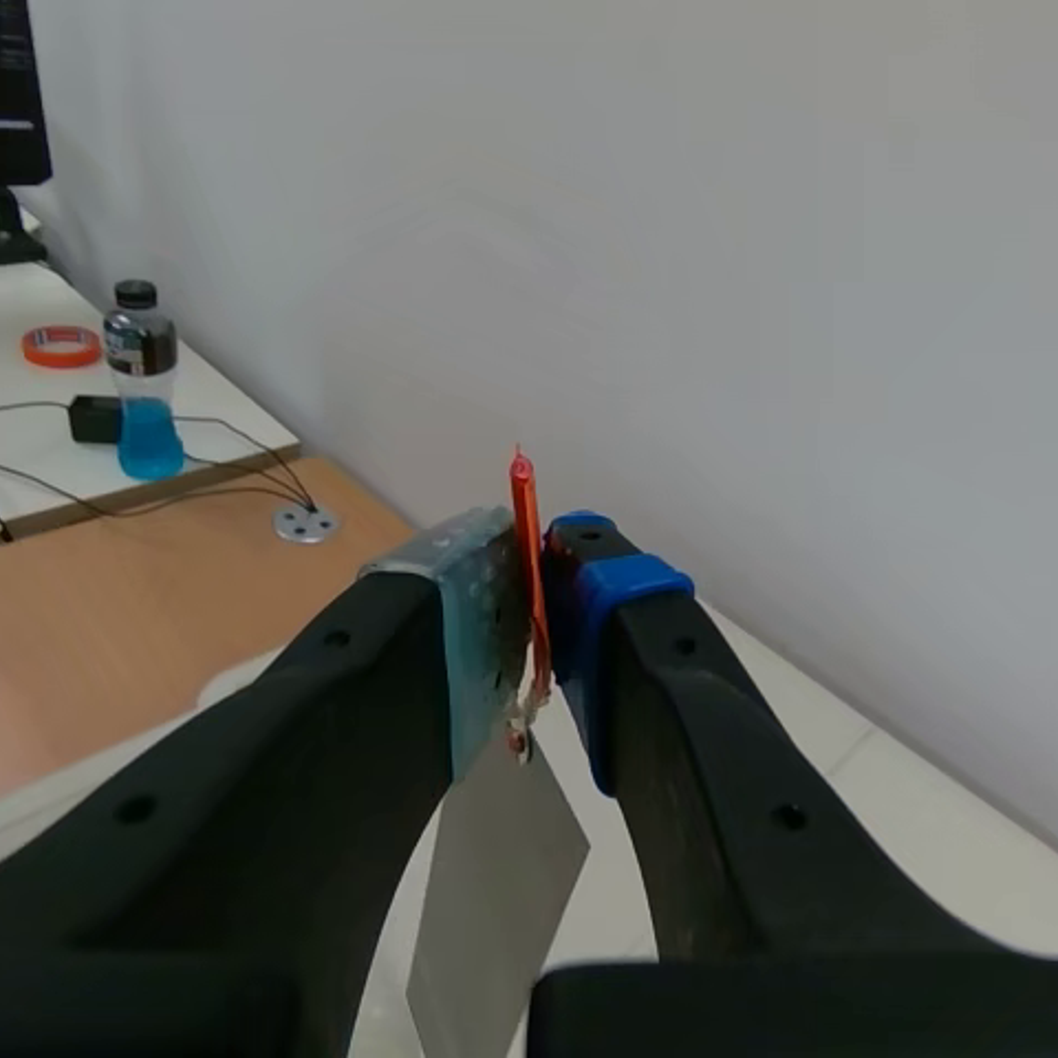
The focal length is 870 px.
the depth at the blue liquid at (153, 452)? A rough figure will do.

0.98 m.

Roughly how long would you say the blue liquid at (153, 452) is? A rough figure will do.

0.09 m.

